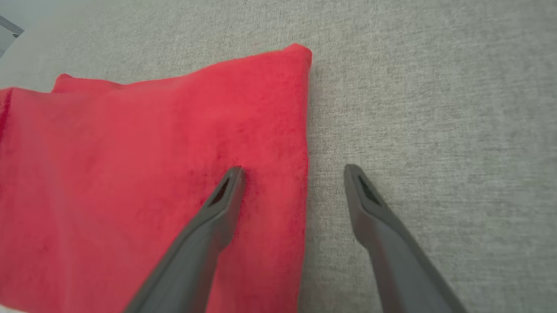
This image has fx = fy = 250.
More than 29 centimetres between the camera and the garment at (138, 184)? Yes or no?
no

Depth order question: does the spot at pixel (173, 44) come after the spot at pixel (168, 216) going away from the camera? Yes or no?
yes

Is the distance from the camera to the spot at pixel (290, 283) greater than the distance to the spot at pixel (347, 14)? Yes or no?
no

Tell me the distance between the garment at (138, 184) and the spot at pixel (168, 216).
2.4 centimetres

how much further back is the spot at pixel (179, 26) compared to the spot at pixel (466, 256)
10.2 centimetres

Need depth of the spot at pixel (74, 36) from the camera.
26.6 centimetres

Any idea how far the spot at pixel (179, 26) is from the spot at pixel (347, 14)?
12.9 centimetres

